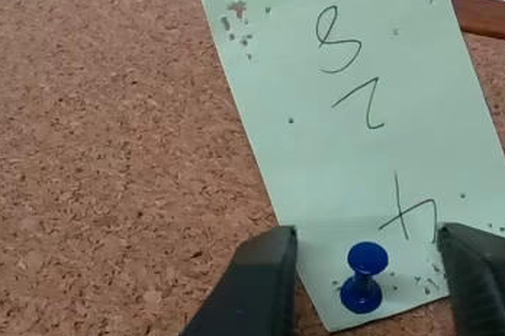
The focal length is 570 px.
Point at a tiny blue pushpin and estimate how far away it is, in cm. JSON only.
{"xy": [367, 258], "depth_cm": 9.9}
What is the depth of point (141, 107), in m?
0.139
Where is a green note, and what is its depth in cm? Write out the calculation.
Pixel: (354, 83)
Edge pixels: (258, 165), (478, 81)
Size in pixels = √((478 - 258)² + (165 - 81)²) = 235 px
Actual size ≈ 5.1 cm
Depth = focal length × actual size / size in pixels = 570 × 5.1 / 235 = 12.4 cm
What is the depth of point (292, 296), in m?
0.089
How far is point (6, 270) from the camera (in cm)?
11.0
